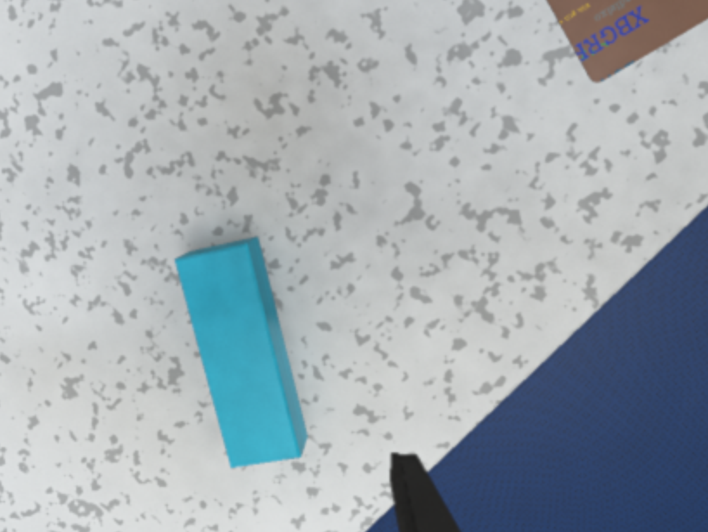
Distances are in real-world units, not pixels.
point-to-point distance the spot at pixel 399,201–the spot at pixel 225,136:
74 mm
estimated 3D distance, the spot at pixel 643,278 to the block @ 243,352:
900 mm
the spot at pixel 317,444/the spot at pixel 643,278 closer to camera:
the spot at pixel 317,444
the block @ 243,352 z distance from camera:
240 mm
